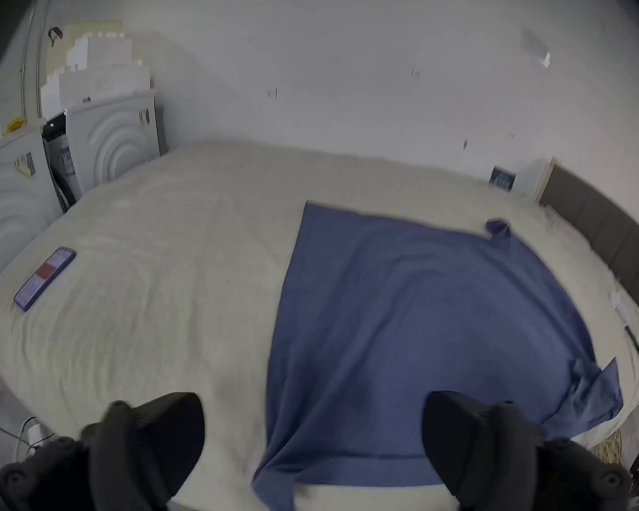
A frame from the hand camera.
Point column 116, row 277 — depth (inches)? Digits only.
11.2
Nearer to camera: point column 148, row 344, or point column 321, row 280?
point column 148, row 344
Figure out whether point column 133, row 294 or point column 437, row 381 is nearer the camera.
point column 437, row 381
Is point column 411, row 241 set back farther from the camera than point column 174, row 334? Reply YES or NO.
YES.
